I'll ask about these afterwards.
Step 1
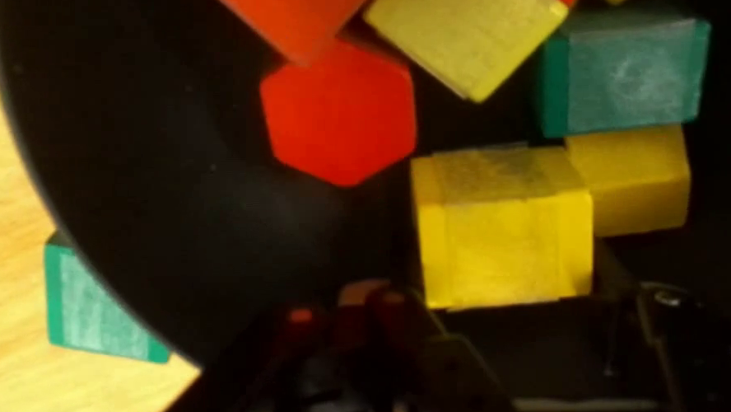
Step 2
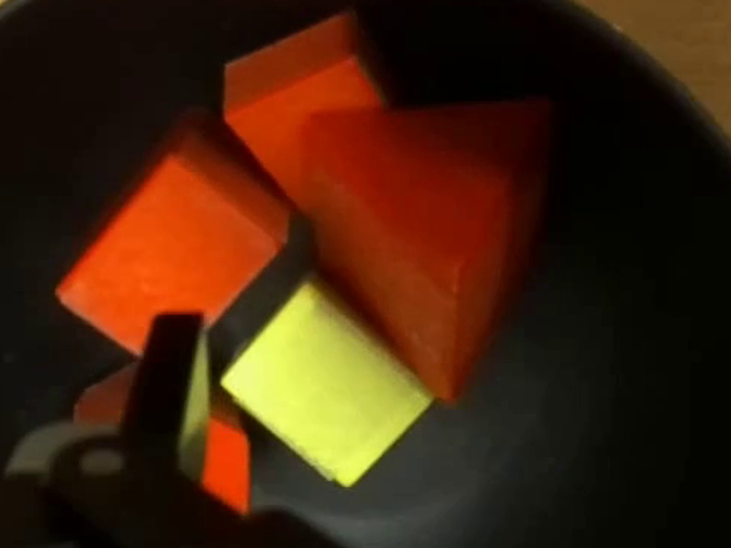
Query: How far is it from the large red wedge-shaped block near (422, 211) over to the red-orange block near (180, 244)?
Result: ~4.7 centimeters
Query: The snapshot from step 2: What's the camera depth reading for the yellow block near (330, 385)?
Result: ~21.3 centimeters
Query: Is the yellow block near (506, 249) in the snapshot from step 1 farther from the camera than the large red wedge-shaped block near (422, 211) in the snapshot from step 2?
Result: no
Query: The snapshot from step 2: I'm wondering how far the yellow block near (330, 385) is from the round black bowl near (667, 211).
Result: ~7.1 centimeters
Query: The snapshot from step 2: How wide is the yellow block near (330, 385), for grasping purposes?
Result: ~3.6 centimeters
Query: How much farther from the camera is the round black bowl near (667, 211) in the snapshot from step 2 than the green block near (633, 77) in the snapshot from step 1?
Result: 5.5 centimeters
